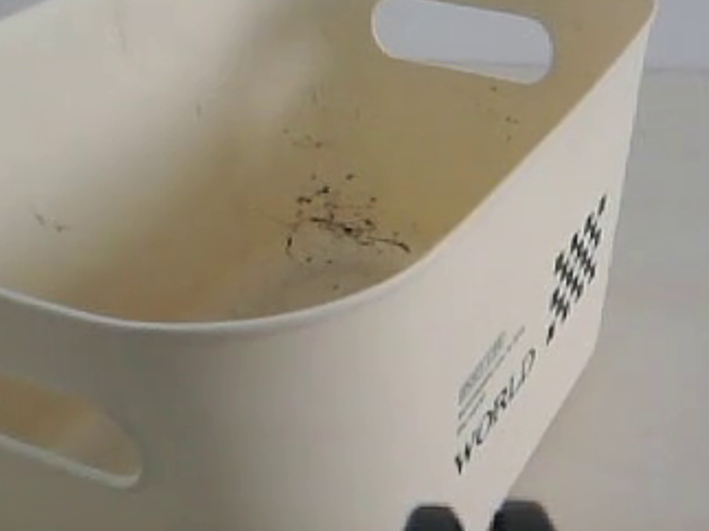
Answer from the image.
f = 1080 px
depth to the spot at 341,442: 23 cm
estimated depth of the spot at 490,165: 44 cm
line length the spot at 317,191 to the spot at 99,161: 13 cm
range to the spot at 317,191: 50 cm
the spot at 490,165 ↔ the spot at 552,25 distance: 7 cm
